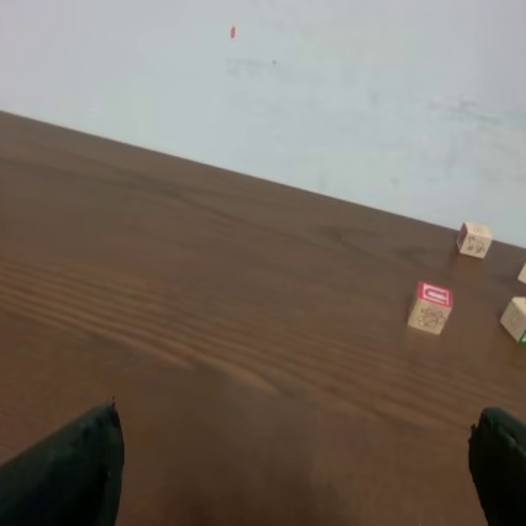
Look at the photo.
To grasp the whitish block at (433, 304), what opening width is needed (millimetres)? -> 31 millimetres wide.
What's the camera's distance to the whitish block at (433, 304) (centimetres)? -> Roughly 40 centimetres.
